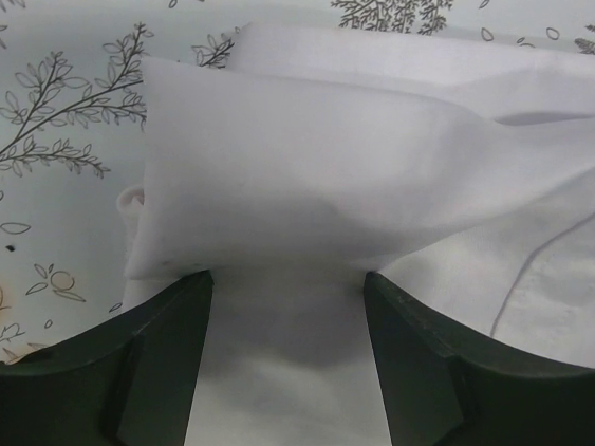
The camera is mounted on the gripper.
point (404, 439) z-depth (centimetres)	9.9
depth reading for point (138, 170) (centimetres)	13.7
point (571, 19) camera range (centimetres)	14.5
distance from camera to point (579, 23) (centimetres)	14.6
real distance point (411, 118) to point (293, 194) (centimetres)	4.6
viewer distance to point (293, 194) (centimetres)	13.1
dist point (571, 19) to point (238, 324) (centimetres)	15.9
range to point (411, 118) (centimetres)	13.4
